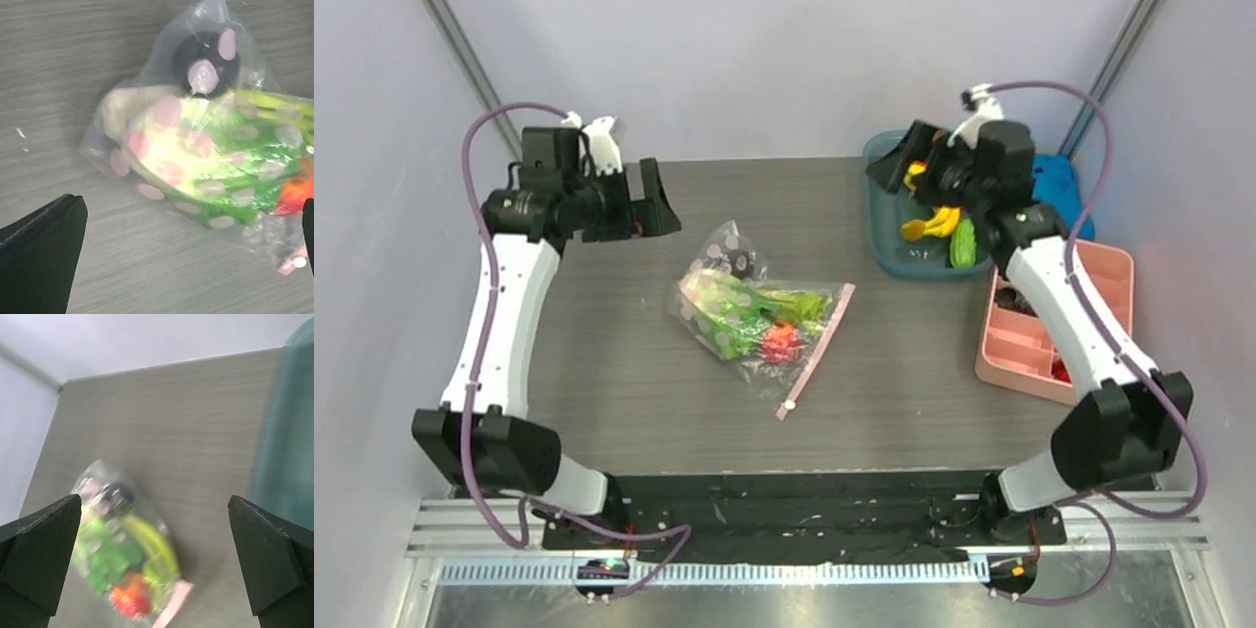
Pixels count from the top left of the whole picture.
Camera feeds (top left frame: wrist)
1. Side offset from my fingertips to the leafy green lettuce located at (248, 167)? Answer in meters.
right 0.047 meters
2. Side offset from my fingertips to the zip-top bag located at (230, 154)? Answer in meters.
right 0.030 meters
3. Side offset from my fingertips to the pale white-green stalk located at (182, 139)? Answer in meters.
left 0.011 meters
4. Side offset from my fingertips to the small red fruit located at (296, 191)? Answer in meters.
right 0.107 meters
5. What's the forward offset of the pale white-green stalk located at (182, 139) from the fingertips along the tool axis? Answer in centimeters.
12.9 centimeters
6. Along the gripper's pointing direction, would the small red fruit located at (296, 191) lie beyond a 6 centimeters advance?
yes
